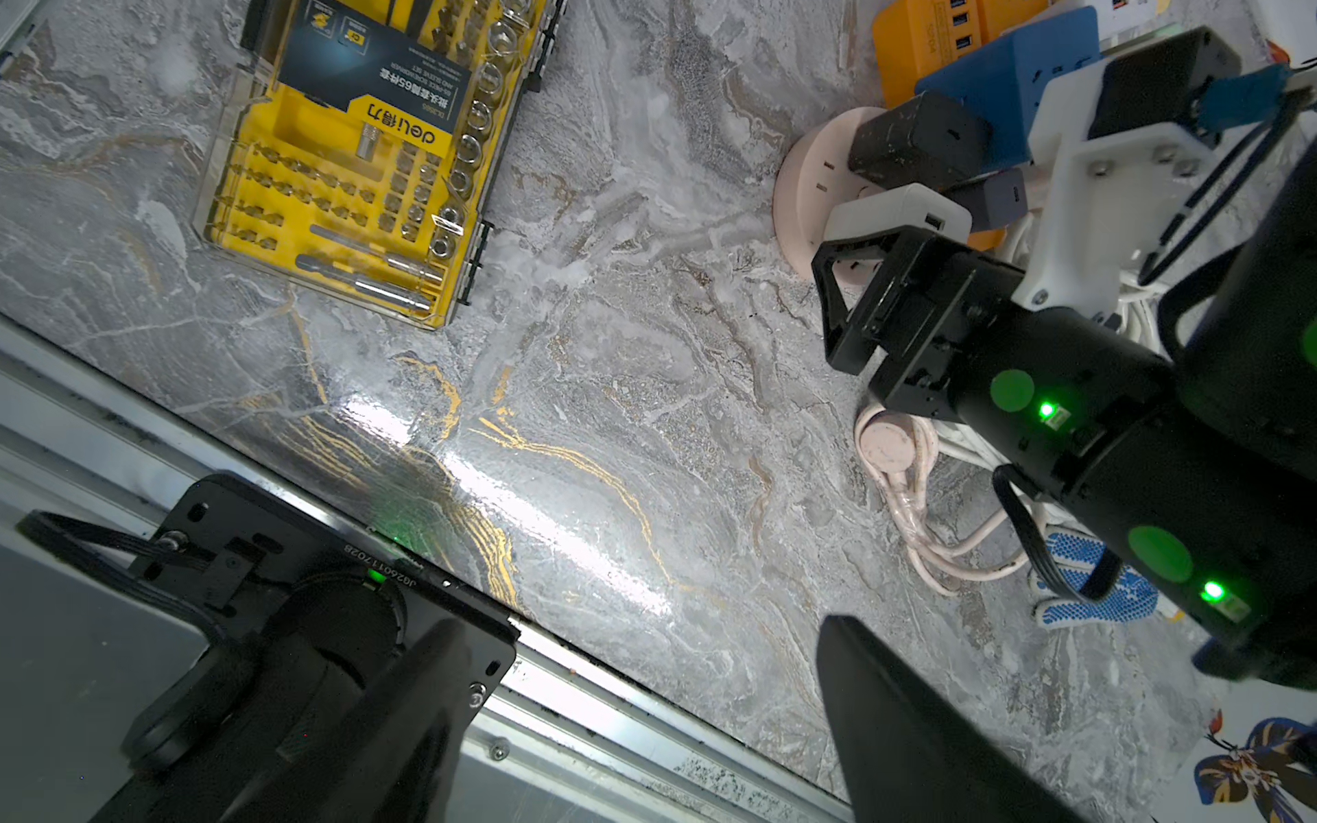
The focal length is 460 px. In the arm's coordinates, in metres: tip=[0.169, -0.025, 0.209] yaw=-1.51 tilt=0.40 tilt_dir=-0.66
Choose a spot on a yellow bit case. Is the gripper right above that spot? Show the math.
Yellow bit case: pixel (357, 157)
Where the gripper would land: (560, 419)
Offset right in the image ≈ -0.091 m
Offset up in the image ≈ 0.130 m
Image right, in the arm's axes = (cos(yaw), sin(yaw)) = (cos(-1.51), sin(-1.51)) = (0.061, -0.998)
Image up, in the arm's axes = (-sin(yaw), cos(yaw)) = (0.998, 0.061)
Move = offset right · image right + offset up · image up = -0.091 · (0.061, -0.998) + 0.130 · (0.998, 0.061) = (0.124, 0.099) m
Target = tip + move = (0.169, -0.025) + (0.124, 0.099) = (0.293, 0.074) m
Distance to move = √(0.124² + 0.099²) = 0.159 m
Lined up (within 0.02 m)? 0.159 ≥ 0.02, so no
